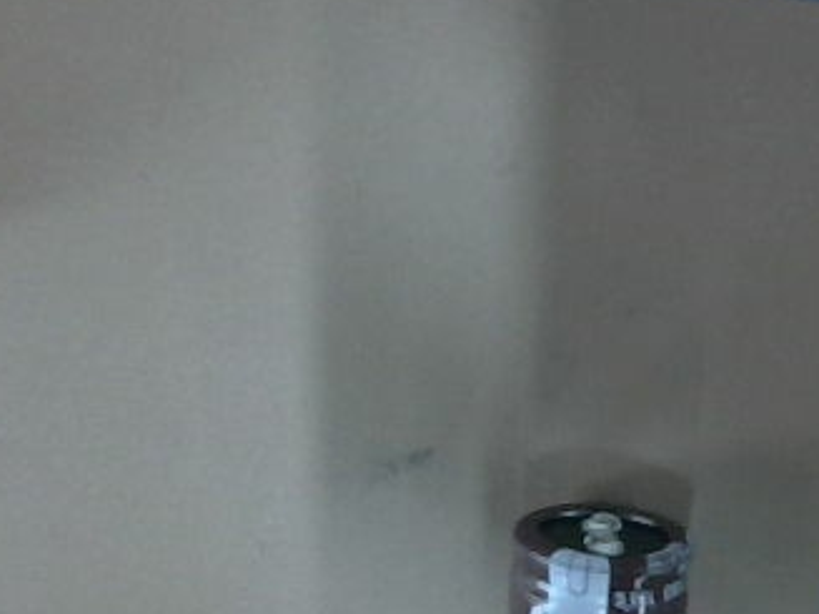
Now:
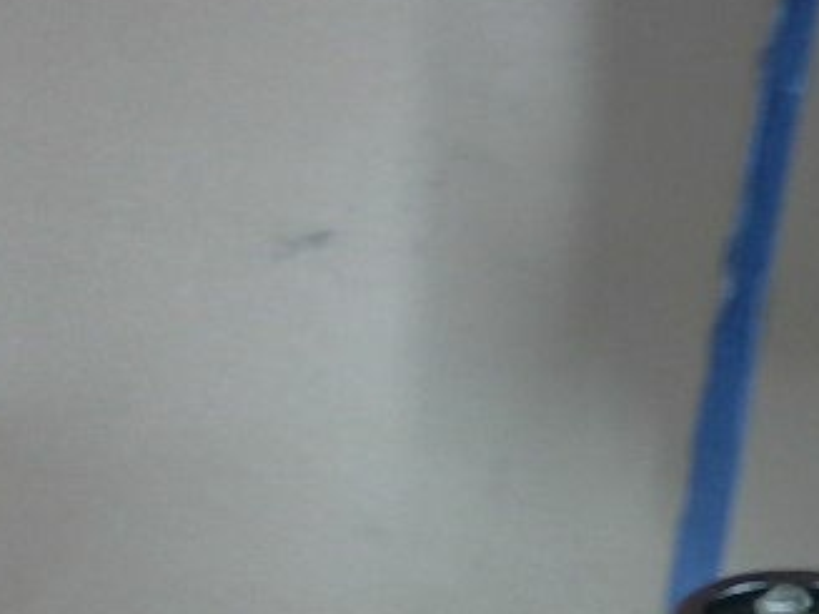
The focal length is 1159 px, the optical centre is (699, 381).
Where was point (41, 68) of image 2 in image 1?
[123, 292]
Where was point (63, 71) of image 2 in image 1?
[147, 293]
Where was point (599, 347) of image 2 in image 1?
[725, 563]
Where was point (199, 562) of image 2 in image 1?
out of view
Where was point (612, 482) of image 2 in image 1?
out of view
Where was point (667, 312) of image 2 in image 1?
[798, 522]
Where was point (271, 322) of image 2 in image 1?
[367, 550]
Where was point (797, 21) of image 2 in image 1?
out of view
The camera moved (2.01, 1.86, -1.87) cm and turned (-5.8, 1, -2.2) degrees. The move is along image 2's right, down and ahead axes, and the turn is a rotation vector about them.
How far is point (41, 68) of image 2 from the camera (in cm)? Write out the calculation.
In image 1: (123, 292)
Lens distortion: small
With the camera's turn undone = (123, 292) rotated by (5.8, -1, 2.2) degrees = (95, 148)
Parallax in y = 148 − 68 = 80 px
Pixels from centre = 148 − 381 = -233 px
Depth = (focal length × move down − pixels from centre × move ahead) ÷ parallax = (1159 × 1.86 − (-233) × (-1.87)) ÷ 80 = (2155.74 − 435.71) ÷ 80 = 1720.03 ÷ 80 = 21.5 cm
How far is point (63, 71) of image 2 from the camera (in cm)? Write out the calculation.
In image 1: (147, 293)
Lens distortion: small
With the camera's turn undone = (147, 293) rotated by (5.8, -1, 2.2) degrees = (120, 150)
Parallax in y = 150 − 71 = 79 px
Pixels from centre = 150 − 381 = -231 px
Depth = (focal length × move down − pixels from centre × move ahead) ÷ parallax = (1159 × 1.86 − (-231) × (-1.87)) ÷ 79 = (2155.74 − 431.97) ÷ 79 = 1723.77 ÷ 79 = 21.8 cm
